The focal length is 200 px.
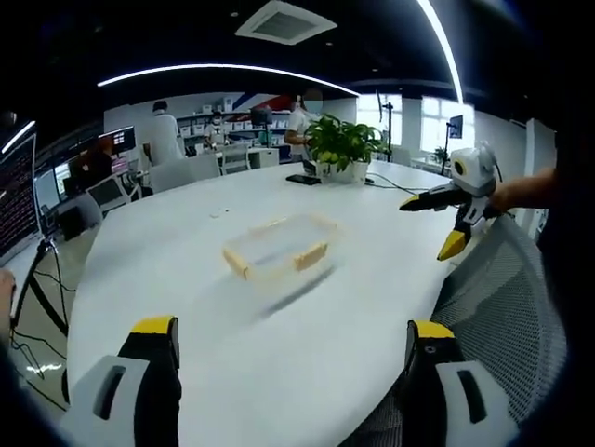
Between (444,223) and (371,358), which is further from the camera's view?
(444,223)

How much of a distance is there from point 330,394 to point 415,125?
5885 millimetres

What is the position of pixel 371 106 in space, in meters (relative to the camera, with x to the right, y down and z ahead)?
(2.388, -3.836, 4.880)

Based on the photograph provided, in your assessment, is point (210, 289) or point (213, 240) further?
point (213, 240)

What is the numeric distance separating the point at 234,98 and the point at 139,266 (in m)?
6.550

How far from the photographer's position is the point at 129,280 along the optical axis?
284 mm

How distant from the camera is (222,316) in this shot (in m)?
0.244

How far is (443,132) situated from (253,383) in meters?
5.747

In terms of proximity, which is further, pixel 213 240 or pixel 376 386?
pixel 213 240

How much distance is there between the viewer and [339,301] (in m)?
0.273

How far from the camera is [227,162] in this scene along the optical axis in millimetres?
3113

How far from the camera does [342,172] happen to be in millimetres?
860

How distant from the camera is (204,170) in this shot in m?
1.085

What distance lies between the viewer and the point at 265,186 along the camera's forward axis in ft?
2.760

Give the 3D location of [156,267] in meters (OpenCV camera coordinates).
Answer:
(-0.287, 0.077, 0.331)

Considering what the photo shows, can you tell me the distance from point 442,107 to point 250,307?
5.976m

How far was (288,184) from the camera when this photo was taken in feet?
2.827

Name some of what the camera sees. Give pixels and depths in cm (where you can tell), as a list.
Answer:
- clear plastic food container (279, 247)
- white table (185, 279): 30.7 cm
- dark phone (302, 179): 90.6 cm
- potted plant (343, 149): 80.7 cm
- grey mesh chair (503, 299)
